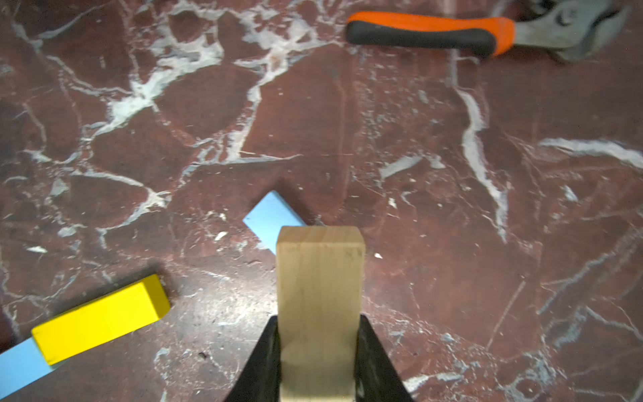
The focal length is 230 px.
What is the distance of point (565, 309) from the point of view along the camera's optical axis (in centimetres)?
18.3

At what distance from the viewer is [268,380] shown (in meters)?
0.07

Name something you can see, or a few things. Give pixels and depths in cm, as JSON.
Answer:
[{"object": "tan bar", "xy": [320, 278], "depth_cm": 7.7}]

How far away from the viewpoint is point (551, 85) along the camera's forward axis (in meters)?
0.17

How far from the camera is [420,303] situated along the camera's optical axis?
18.2 cm

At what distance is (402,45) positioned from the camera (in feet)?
0.51

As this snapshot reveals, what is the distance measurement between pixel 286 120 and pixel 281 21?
6.5 cm

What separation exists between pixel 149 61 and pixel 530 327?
35.3 cm

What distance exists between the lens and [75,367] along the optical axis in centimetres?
18.5

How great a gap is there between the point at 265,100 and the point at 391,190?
11.3cm

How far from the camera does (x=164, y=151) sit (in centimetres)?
16.9

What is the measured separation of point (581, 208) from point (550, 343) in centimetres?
10.5

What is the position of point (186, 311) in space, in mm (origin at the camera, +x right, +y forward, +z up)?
(-104, 181, -85)

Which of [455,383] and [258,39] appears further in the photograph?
[455,383]

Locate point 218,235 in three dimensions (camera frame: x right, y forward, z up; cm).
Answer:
(-7.6, 17.5, -2.7)

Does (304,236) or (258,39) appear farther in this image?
(258,39)

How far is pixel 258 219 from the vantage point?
15.9cm

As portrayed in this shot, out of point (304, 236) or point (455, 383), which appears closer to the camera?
point (304, 236)
